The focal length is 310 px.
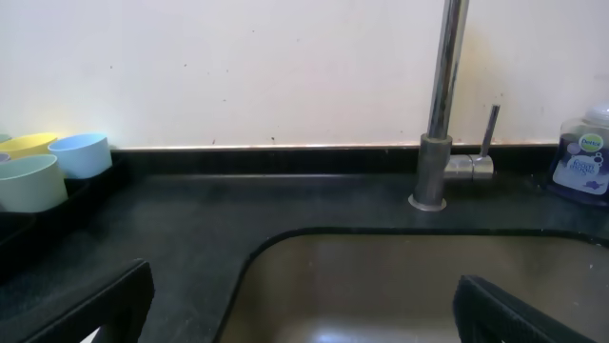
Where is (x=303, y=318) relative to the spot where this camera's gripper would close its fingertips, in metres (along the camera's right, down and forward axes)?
(0.000, 0.098, 0.189)

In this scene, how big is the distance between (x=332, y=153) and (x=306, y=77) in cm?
12.4

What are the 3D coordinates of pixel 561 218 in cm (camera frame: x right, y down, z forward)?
(32.4, 5.5, 38.6)

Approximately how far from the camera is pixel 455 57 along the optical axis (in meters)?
0.362

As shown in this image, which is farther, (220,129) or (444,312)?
(220,129)

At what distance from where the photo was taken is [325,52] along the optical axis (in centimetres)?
45.2

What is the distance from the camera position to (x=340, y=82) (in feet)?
1.535

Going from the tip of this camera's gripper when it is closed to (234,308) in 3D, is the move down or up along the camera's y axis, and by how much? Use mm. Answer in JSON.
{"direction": "down", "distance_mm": 92}

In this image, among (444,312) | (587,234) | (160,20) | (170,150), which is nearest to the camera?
(444,312)

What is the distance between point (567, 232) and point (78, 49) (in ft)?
2.330

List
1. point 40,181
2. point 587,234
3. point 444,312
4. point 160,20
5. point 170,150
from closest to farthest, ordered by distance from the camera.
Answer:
point 444,312, point 587,234, point 40,181, point 160,20, point 170,150

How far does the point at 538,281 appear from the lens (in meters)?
0.311

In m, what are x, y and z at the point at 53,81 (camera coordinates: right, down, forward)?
(-0.399, -0.149, 0.495)

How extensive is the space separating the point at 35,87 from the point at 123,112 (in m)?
0.144

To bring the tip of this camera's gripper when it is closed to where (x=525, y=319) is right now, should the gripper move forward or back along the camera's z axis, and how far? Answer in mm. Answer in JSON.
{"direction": "back", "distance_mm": 27}

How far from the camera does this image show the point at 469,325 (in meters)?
0.091

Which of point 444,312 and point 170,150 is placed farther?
point 170,150

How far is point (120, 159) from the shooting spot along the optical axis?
20.50 inches

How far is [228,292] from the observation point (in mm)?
305

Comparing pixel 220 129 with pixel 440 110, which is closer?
pixel 440 110

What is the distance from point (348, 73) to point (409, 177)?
0.621ft

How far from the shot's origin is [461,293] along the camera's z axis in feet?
0.312

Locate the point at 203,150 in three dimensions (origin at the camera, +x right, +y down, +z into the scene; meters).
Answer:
(-0.166, -0.041, 0.517)

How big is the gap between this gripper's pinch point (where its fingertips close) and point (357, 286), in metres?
0.241

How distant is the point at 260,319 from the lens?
287 mm

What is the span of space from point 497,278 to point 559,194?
0.747 ft
